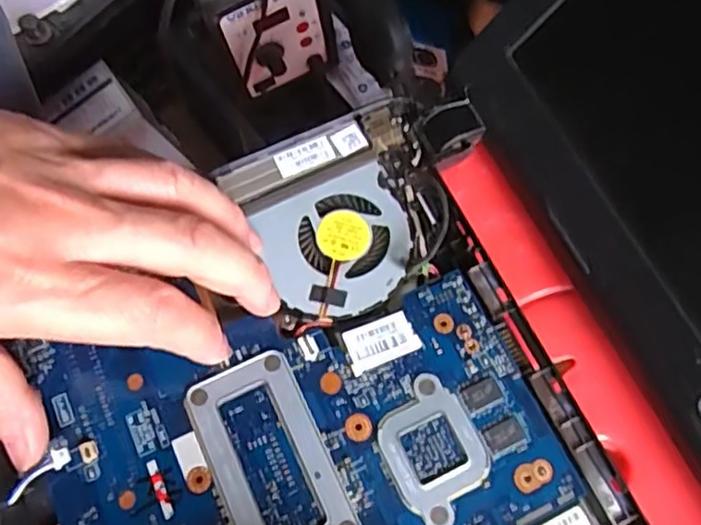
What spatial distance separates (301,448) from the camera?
24.5 cm

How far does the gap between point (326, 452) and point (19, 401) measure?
11.0 centimetres

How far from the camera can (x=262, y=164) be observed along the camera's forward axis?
0.919 ft

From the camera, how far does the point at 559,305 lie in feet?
0.914

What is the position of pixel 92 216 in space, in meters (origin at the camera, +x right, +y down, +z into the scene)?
(-0.081, -0.014, 0.200)

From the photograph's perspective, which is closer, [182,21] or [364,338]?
[364,338]

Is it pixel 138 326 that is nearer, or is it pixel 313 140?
pixel 138 326

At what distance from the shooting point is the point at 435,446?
24.6 centimetres

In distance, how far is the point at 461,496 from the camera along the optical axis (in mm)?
241

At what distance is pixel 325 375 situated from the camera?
0.253 m

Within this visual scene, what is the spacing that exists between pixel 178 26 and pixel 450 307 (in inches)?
20.98

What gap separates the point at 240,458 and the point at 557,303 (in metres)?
0.145

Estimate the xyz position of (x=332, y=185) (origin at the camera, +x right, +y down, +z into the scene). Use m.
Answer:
(-0.008, -0.033, 0.278)

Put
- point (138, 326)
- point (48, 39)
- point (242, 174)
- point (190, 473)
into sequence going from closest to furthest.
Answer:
point (138, 326)
point (190, 473)
point (242, 174)
point (48, 39)

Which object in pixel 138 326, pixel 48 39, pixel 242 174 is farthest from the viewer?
pixel 48 39

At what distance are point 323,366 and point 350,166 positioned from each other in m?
0.087

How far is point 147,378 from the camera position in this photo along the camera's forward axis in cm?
25.1

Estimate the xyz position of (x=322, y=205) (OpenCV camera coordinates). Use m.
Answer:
(-0.012, -0.024, 0.277)

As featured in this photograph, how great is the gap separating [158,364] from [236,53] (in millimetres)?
355

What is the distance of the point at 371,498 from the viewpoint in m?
0.240

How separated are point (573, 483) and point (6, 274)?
20.6cm

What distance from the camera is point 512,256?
0.933ft

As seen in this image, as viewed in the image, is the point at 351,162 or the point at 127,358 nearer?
the point at 127,358
